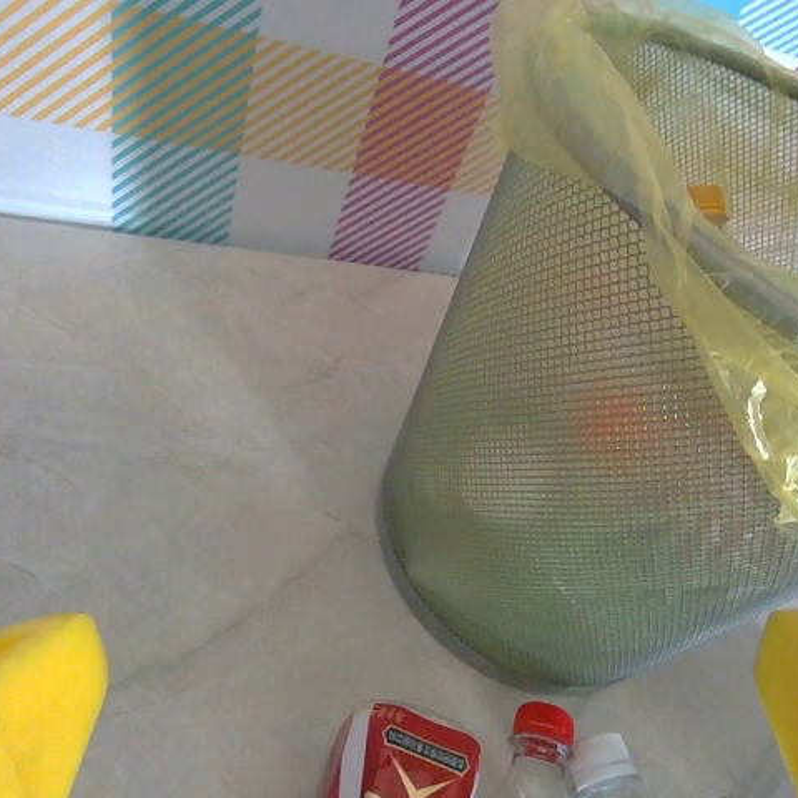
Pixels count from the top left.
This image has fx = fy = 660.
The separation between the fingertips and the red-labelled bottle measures 27.3 centimeters.
